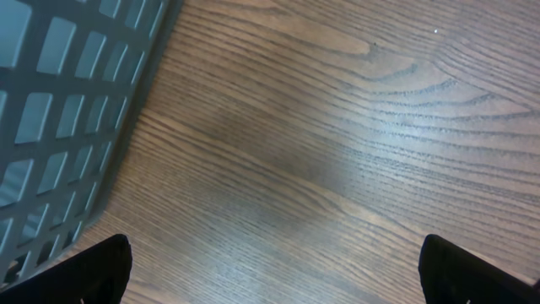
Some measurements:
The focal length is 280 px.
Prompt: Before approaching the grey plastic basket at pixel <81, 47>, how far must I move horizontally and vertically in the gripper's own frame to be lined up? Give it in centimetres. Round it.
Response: 10 centimetres left, 6 centimetres up

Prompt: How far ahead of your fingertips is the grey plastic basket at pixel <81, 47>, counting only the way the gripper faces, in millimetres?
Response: 81 millimetres

